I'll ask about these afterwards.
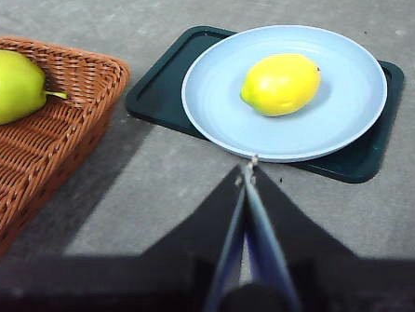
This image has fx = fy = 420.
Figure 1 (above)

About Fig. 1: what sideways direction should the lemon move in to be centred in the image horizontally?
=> left
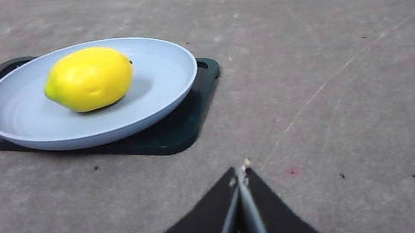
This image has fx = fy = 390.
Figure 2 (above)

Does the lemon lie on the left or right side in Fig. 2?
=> left
